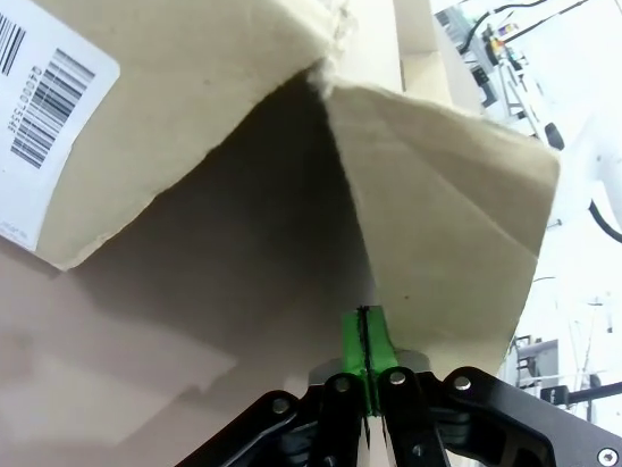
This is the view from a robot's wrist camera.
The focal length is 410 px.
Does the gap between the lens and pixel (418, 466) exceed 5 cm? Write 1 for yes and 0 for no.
1
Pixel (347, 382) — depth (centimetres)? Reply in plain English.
The image puts pixel (347, 382) at a depth of 10.7 cm.
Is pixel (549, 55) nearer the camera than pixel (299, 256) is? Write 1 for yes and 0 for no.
0
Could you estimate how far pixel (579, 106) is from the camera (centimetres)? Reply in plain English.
The distance from the camera to pixel (579, 106) is 214.1 cm.
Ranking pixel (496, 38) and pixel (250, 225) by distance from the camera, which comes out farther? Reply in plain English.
As for pixel (496, 38) and pixel (250, 225), the farther away is pixel (496, 38).
